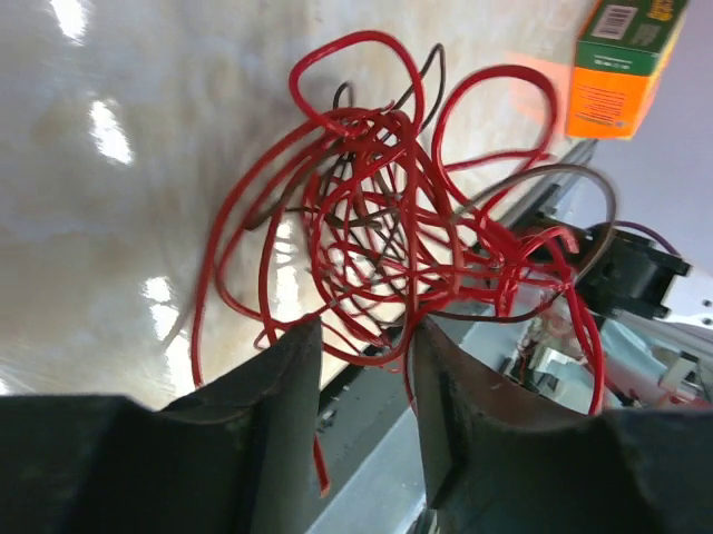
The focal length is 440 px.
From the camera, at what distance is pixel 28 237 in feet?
0.32

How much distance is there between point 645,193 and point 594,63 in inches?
15.62

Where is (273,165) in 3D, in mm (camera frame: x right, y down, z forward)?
(-30, -35, 149)

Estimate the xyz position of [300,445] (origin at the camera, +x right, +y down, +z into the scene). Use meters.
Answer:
(-0.015, 0.043, 0.104)

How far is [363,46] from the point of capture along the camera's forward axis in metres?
0.16

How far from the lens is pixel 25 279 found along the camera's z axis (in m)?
0.10

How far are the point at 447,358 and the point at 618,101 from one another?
426 mm

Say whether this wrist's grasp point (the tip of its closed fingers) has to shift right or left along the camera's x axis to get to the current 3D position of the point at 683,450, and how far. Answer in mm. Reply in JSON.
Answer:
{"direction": "right", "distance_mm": 22}

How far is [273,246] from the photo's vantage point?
165 millimetres

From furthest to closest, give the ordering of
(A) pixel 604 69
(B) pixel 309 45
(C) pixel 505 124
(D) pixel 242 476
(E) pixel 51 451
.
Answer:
(A) pixel 604 69
(C) pixel 505 124
(B) pixel 309 45
(D) pixel 242 476
(E) pixel 51 451

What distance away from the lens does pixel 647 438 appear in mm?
32

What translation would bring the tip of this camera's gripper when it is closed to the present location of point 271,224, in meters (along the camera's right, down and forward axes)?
(-0.033, -0.035, 0.005)

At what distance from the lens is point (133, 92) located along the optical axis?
0.334 ft

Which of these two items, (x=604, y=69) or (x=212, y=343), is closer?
(x=212, y=343)

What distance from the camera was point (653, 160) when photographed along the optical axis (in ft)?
2.18

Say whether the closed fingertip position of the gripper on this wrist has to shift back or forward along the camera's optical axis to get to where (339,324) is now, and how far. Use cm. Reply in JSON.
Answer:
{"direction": "forward", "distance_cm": 8.6}

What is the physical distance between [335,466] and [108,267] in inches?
9.74

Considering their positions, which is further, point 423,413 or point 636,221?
point 636,221

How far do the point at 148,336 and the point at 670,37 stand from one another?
0.45 meters

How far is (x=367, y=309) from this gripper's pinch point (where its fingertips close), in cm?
10.4

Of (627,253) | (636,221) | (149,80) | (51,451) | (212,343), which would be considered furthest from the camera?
(636,221)

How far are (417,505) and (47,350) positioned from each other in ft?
2.33

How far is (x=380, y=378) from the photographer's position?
318 millimetres

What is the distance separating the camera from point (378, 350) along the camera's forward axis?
302 mm

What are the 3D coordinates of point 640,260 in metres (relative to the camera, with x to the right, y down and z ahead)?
(0.271, -0.007, 0.420)

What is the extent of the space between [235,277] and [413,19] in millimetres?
127

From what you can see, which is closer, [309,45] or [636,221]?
[309,45]
